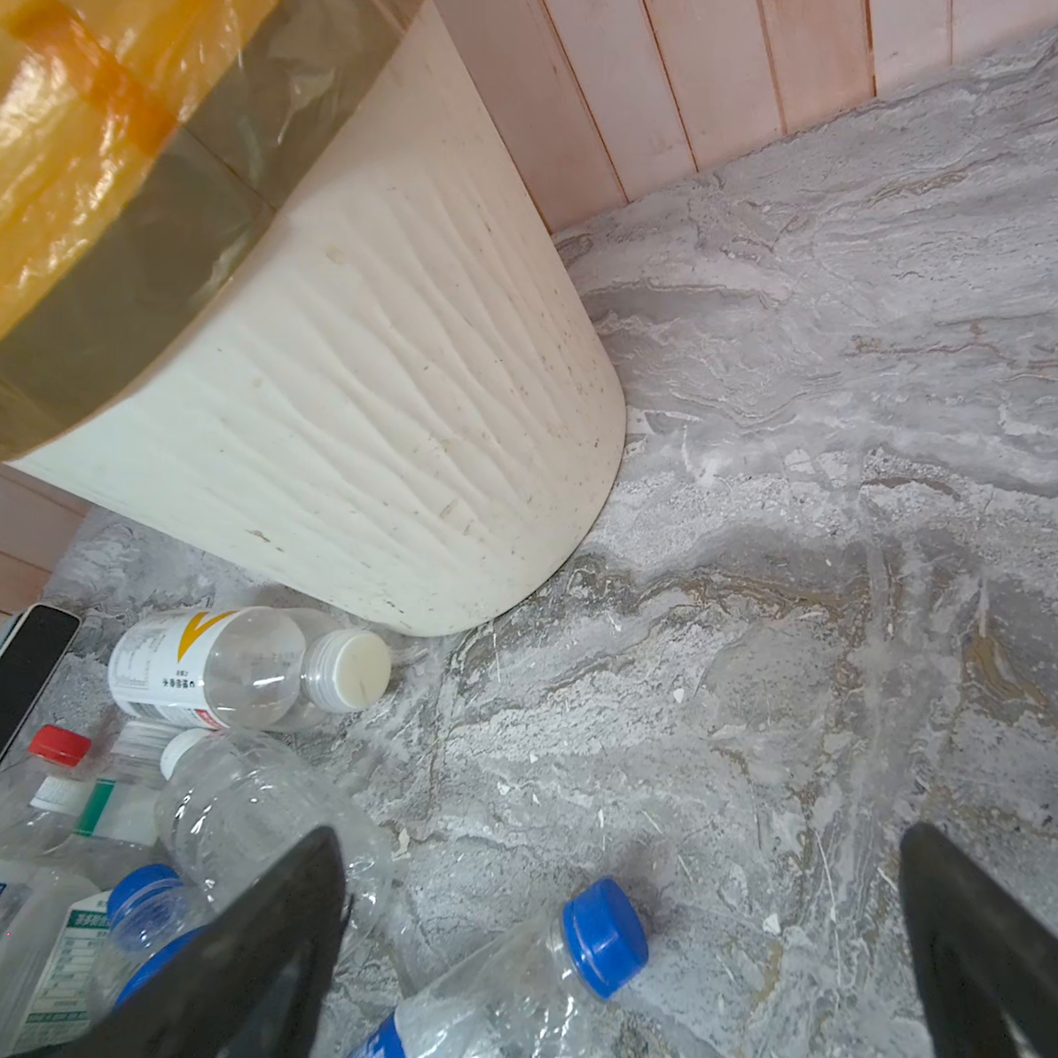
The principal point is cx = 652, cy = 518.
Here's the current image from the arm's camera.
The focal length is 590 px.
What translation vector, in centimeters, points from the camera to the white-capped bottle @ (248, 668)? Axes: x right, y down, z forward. (-19.7, 7.5, 32.0)
